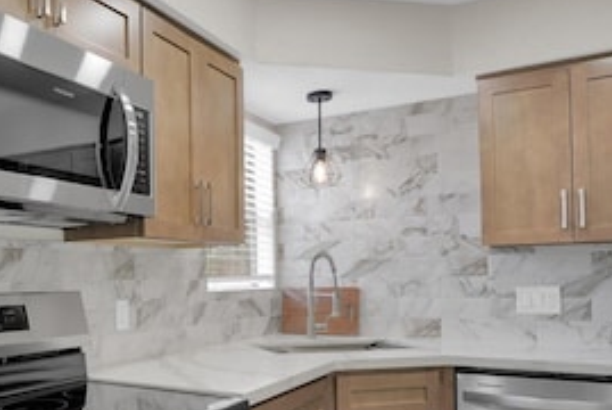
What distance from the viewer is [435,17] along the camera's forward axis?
3.22 m

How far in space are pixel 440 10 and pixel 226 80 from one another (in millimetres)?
1156

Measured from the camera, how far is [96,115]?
169 centimetres

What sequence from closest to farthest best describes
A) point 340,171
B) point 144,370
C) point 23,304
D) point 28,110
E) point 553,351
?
point 28,110, point 23,304, point 144,370, point 553,351, point 340,171

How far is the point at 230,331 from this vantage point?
3.10 metres

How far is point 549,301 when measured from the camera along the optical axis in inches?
128

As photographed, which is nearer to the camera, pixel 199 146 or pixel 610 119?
pixel 199 146

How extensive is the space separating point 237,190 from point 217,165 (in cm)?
19

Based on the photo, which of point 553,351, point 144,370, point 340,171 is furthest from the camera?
point 340,171

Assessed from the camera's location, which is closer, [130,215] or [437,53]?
[130,215]

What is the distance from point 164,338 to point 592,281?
6.46 feet

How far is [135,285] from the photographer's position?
2.38m

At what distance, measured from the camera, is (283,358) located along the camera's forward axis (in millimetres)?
2546

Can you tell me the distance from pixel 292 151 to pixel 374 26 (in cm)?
94

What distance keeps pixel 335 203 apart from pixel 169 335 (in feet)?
4.69

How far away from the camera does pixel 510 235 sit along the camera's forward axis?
305 cm

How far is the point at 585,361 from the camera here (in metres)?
2.61

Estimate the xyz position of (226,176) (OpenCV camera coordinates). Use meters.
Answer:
(-0.33, -0.11, 2.53)

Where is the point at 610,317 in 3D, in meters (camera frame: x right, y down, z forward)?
(1.32, 0.53, 3.17)

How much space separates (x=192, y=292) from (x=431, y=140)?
1532 mm

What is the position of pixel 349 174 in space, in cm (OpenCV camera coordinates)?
(20, -16, 368)

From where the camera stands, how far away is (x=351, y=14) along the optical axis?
10.1 feet

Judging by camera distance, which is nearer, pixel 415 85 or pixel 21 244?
pixel 21 244
